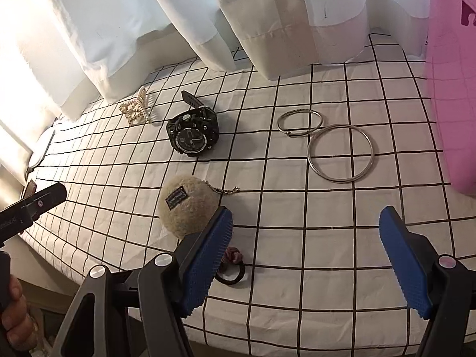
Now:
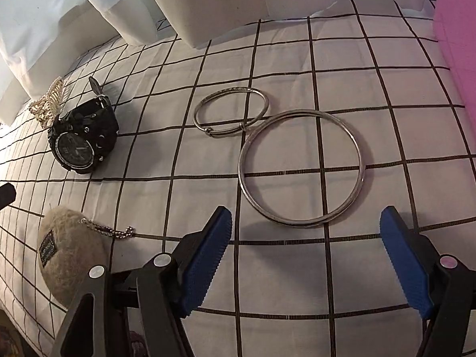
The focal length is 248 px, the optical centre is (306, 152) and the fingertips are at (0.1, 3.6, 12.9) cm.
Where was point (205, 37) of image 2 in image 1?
[277, 73]
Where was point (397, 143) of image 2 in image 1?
[392, 144]
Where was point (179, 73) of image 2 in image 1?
[261, 96]
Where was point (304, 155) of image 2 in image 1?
[343, 148]
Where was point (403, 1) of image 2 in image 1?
[408, 49]
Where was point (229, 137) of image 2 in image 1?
[300, 137]
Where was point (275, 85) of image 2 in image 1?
[326, 109]
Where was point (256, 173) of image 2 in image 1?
[317, 156]
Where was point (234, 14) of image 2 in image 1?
[297, 60]
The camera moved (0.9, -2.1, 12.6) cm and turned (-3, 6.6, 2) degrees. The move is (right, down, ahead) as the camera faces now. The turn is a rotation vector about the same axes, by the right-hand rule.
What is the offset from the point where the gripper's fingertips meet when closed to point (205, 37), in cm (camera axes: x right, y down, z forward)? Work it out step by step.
In image 1: (277, 73)
Lens distortion: too large to triangulate
Depth by eye ≈ 19.6 cm
Right of the camera ≈ -9.3 cm
Down from the camera ≈ -10.5 cm
From the fingertips = (right, down, depth) - fingertips = (-9.3, -10.5, 19.6) - (0.1, 3.6, 12.9) = (-9.4, -14.1, 6.7) cm
Between the fingers? no
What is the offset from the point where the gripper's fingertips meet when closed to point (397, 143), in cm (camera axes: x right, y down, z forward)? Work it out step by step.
In image 1: (392, 144)
Lens distortion: small
Corrected for the turn = (392, 144) rotated by (3, -6.6, -2) degrees = (361, 129)
Disparity in x = 361 - 397 = -36 px
Pixels from centre = 361 - 306 = 55 px
Depth = (focal length * move right - pixels from centre * move ahead) / disparity = (248 * 0.9 - 55 * 12.6) / (-36) = (223.2 - 693) / (-36) = -469.8 / (-36) = 13.1 cm
Right of the camera ≈ 5.1 cm
Down from the camera ≈ -0.5 cm
From the fingertips = (right, down, depth) - fingertips = (5.1, -0.5, 13.1) - (0.1, 3.6, 12.9) = (5.0, -4.1, 0.2) cm
Between the fingers? no
